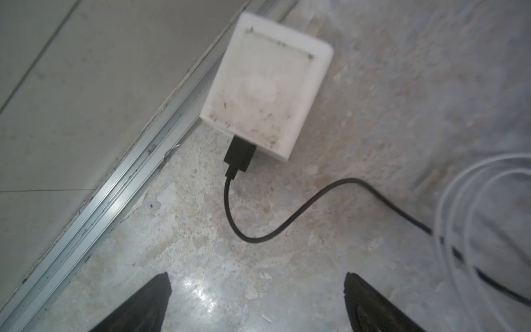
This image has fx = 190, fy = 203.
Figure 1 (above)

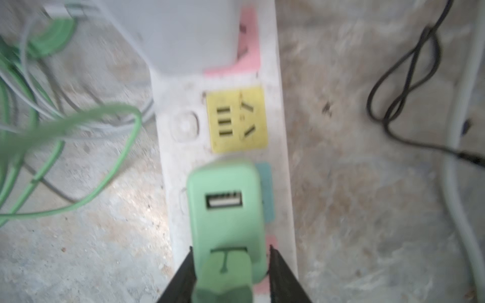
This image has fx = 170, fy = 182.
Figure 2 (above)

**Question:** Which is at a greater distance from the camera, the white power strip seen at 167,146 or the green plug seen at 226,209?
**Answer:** white power strip

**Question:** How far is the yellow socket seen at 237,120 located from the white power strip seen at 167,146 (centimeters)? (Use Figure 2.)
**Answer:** 4.5

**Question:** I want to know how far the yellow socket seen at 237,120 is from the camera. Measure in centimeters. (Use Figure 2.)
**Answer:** 10.1

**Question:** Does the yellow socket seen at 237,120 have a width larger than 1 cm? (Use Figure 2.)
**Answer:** yep

